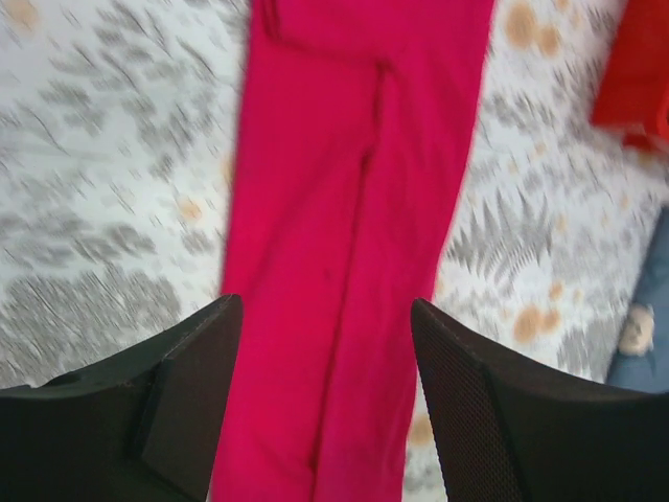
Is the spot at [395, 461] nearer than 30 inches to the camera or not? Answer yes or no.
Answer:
Yes.
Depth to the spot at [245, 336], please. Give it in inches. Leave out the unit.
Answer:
12.7
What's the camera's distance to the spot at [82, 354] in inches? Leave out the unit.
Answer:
10.9
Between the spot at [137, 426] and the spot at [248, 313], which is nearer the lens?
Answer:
spot at [137, 426]
